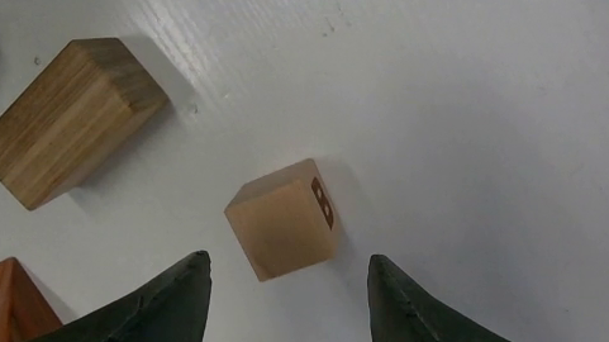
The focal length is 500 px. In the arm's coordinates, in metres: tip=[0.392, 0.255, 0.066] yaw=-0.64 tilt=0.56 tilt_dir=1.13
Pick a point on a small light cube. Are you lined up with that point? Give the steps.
Small light cube: pixel (282, 218)
Going straight down, the gripper lands at: (297, 237)
Error right in the image ≈ -0.005 m
Error up in the image ≈ 0.006 m
Image right, in the arm's axes = (cos(yaw), sin(yaw)) = (cos(-0.64), sin(-0.64)) = (0.802, -0.597)
Image up, in the arm's axes = (-sin(yaw), cos(yaw)) = (0.597, 0.802)
Move = error right × image right + error up × image up = -0.005 × (0.802, -0.597) + 0.006 × (0.597, 0.802) = (0.000, 0.008) m
Goal = tip + move = (0.392, 0.255) + (0.000, 0.008) = (0.392, 0.263) m
Distance to move = √(0.000² + 0.008²) = 0.008 m
Lined up (within 0.02 m)? 0.008 < 0.02, so yes
